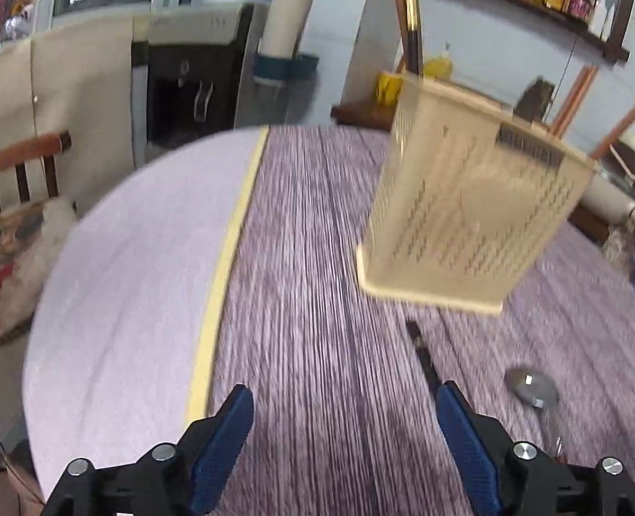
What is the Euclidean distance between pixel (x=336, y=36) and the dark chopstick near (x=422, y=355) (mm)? around 851 mm
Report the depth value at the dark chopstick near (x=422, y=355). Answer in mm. around 197 mm
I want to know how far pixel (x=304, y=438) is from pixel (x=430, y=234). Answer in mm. around 146 mm
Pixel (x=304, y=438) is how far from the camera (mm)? around 146 mm
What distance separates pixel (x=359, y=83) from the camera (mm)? around 859 mm
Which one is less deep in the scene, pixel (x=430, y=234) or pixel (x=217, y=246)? pixel (x=430, y=234)
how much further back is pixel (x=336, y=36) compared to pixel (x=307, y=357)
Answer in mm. around 541 mm
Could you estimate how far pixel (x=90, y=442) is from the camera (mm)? around 118 mm
